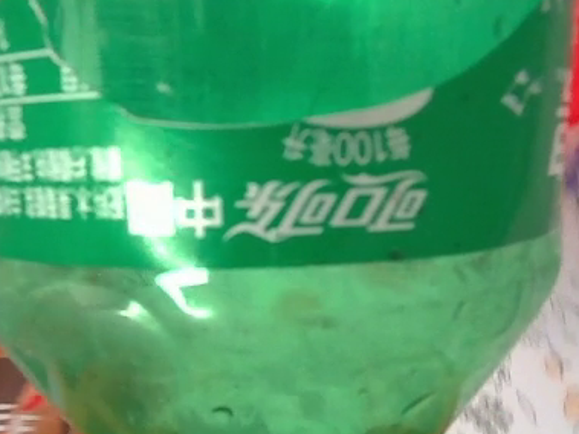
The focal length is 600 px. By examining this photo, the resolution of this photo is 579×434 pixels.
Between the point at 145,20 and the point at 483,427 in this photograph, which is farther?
the point at 483,427

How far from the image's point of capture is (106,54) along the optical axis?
0.05 meters

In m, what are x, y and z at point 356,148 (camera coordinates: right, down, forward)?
(0.006, -0.006, 0.052)

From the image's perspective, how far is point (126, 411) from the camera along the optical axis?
0.06 metres

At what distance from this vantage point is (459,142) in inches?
2.14

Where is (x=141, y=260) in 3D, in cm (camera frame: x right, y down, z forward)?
(-1.3, 0.4, 5.2)

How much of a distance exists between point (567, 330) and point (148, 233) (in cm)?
26.8

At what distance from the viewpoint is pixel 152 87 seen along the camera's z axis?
5.0cm

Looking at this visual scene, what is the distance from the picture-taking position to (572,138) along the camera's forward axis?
9.85 inches

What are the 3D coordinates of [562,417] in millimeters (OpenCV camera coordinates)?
(120, 88, 262)

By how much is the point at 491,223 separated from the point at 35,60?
4.4 cm

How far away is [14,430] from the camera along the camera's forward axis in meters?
0.18

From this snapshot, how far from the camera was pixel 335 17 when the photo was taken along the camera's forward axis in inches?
1.98

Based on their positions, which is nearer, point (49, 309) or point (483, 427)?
point (49, 309)

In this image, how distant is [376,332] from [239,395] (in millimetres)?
14

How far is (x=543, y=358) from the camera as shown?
0.27 metres

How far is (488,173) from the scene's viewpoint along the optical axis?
56 millimetres

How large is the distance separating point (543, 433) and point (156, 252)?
257mm

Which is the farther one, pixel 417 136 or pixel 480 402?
pixel 480 402
